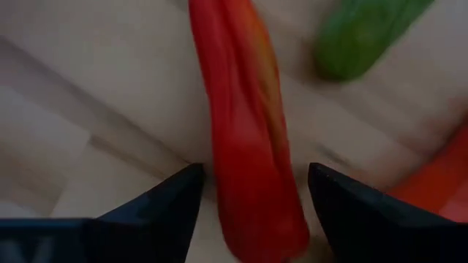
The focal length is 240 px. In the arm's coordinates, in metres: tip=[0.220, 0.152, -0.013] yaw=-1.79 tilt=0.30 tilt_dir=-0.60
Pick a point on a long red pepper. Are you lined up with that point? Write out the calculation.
Long red pepper: at (248, 146)
Spot straight below the gripper: (257, 174)
Gap right in the image ≈ -0.009 m
Gap up in the image ≈ 0.016 m
Image right, in the arm's axes = (cos(yaw), sin(yaw)) = (cos(-1.79), sin(-1.79)) = (-0.217, -0.976)
Image up, in the arm's axes = (-sin(yaw), cos(yaw)) = (0.976, -0.217)
Move = gap right × image right + gap up × image up = -0.009 × (-0.217, -0.976) + 0.016 × (0.976, -0.217) = (0.018, 0.005) m
Target = tip + move = (0.220, 0.152) + (0.018, 0.005) = (0.238, 0.157) m
Length of the move = √(0.018² + 0.005²) = 0.019 m
Lined up (within 0.02 m)? 0.019 < 0.02, so yes
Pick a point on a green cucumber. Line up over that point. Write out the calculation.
Green cucumber: at (363, 33)
Spot straight below the gripper: (257, 174)
Gap right in the image ≈ 0.035 m
Gap up in the image ≈ 0.058 m
Image right, in the arm's axes = (cos(yaw), sin(yaw)) = (cos(-1.79), sin(-1.79)) = (-0.217, -0.976)
Image up, in the arm's axes = (-sin(yaw), cos(yaw)) = (0.976, -0.217)
Move = gap right × image right + gap up × image up = 0.035 × (-0.217, -0.976) + 0.058 × (0.976, -0.217) = (0.049, -0.047) m
Target = tip + move = (0.220, 0.152) + (0.049, -0.047) = (0.269, 0.105) m
Length of the move = √(0.049² + (-0.047)²) = 0.068 m
Already lined up (within 0.02 m)? 0.068 ≥ 0.02, so no
